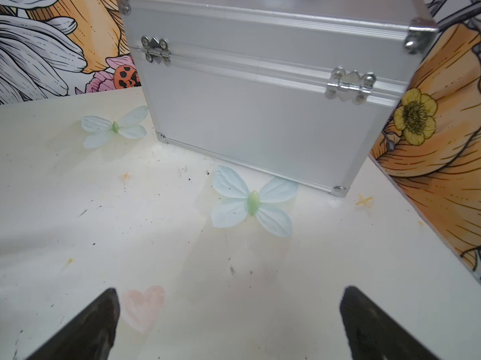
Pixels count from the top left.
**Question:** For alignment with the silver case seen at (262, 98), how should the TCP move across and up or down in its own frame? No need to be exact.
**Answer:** Move 3 centimetres to the right and 5 centimetres up.

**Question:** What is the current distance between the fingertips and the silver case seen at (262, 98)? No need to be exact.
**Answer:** Distance is 17 centimetres.

